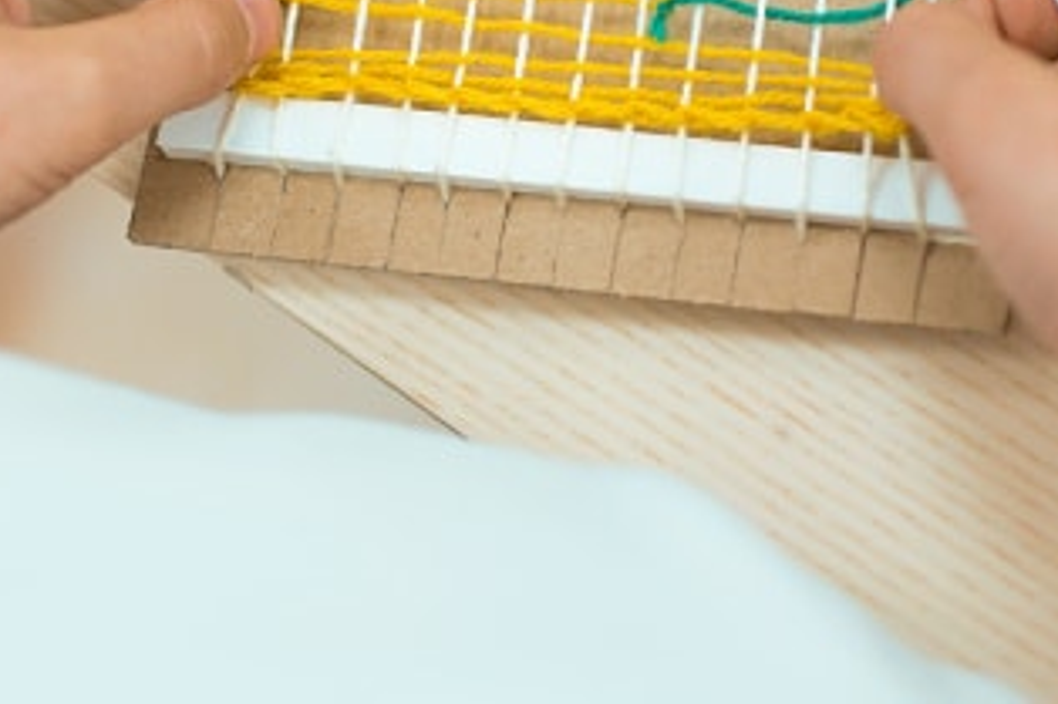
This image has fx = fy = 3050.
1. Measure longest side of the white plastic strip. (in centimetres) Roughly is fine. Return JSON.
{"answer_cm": 15}
